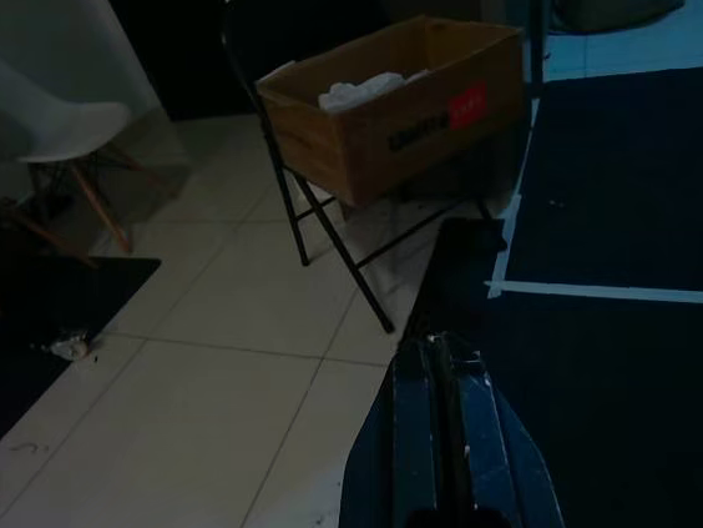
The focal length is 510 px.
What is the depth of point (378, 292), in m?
1.316
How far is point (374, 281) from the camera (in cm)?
135.2
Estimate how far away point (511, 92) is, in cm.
100.1
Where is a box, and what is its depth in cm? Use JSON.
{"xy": [367, 147], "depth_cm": 86.5}
